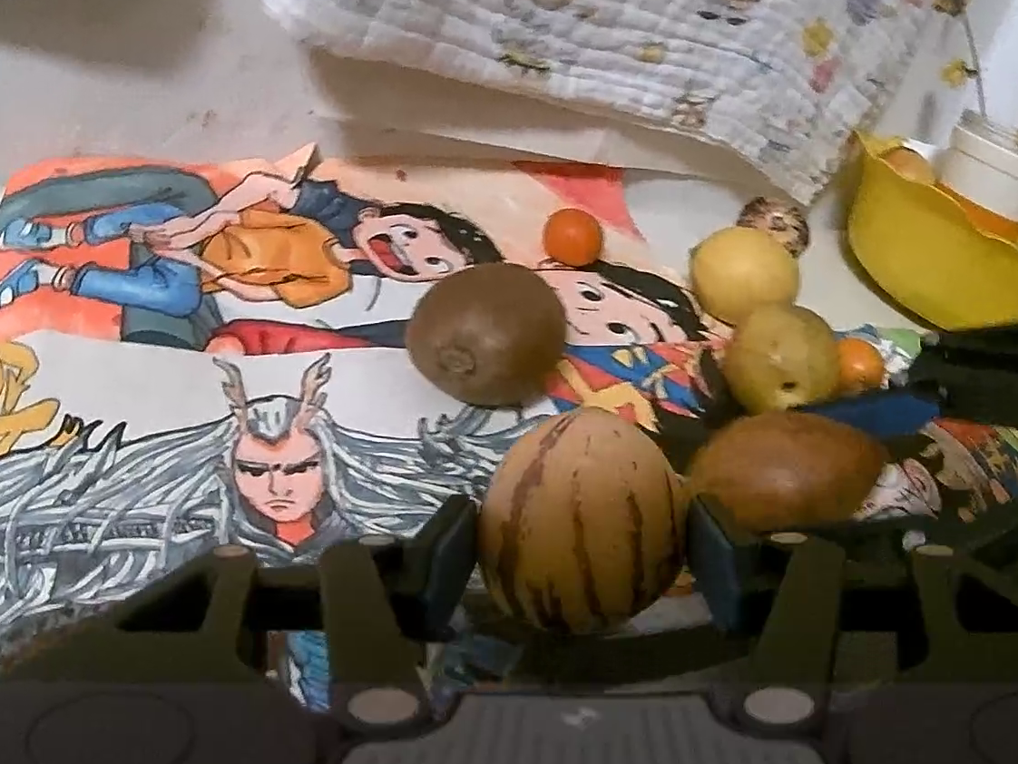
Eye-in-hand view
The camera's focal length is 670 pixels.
**Edge to edge, how wide is the kiwi seen at column 486, row 334, in m?**
About 0.054 m.

**what is distance between the striped yellow melon seen at column 582, row 518 and the kiwi seen at column 486, row 334
(in m)**
About 0.101 m.

**In this image, which is closer: the striped yellow melon or the kiwi seen at column 486, row 334?**
The striped yellow melon.

**Estimate the distance from the camera to the cartoon drawing seen at column 48, row 531. (in m)**
About 0.133 m.

